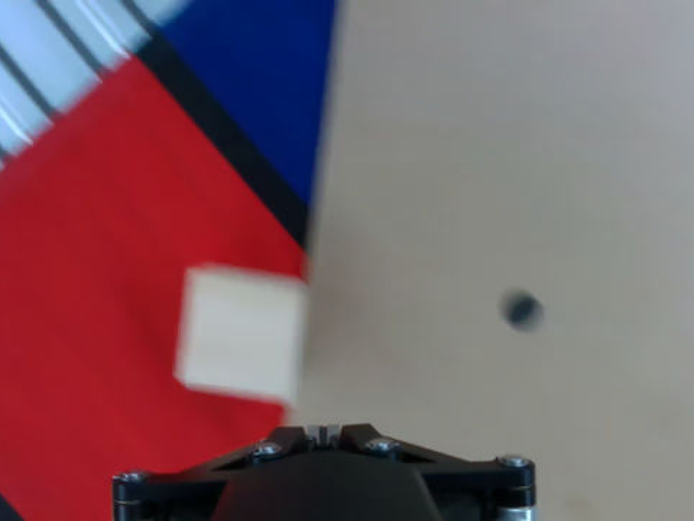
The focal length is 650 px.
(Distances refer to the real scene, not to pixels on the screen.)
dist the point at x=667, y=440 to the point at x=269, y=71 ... 33.2 centimeters
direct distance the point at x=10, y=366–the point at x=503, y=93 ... 33.8 centimeters
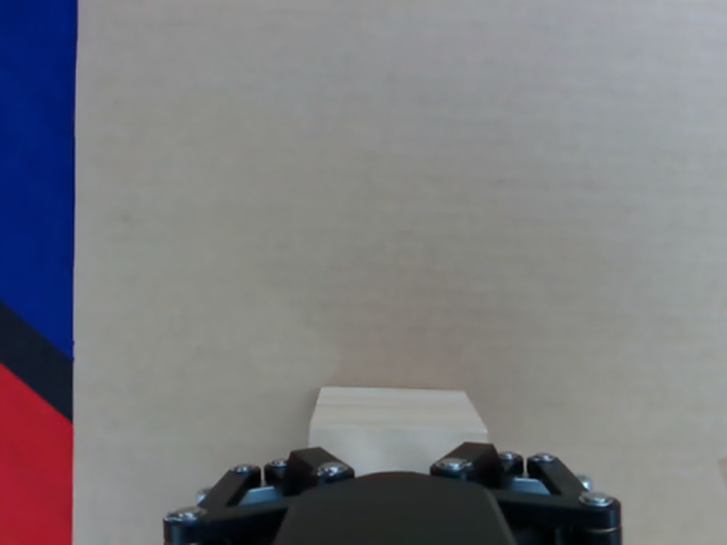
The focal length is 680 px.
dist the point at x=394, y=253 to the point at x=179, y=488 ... 13.4 centimeters
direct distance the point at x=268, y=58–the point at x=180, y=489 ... 18.3 centimeters
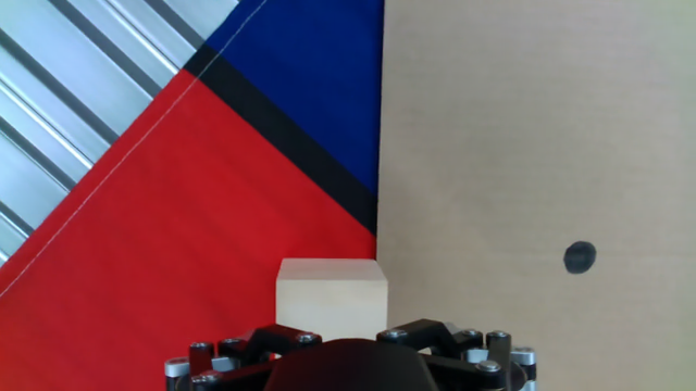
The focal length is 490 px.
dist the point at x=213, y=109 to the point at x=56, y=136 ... 9.1 centimeters
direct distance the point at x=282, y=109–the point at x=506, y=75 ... 14.3 centimeters
